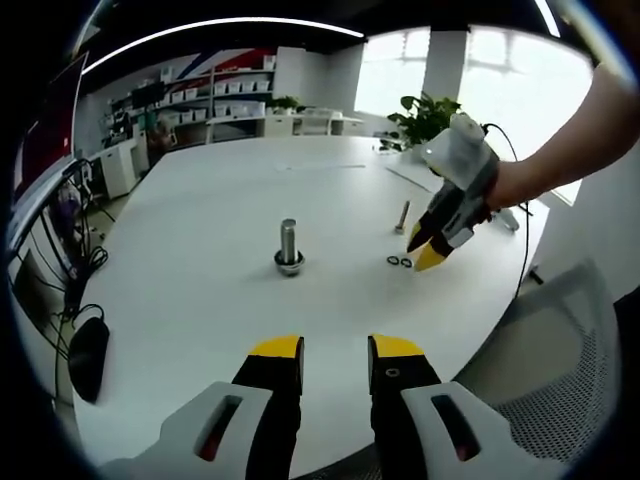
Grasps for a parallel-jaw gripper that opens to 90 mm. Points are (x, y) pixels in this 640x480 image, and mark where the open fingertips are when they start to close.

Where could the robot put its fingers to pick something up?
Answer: [[268, 245], [309, 247]]

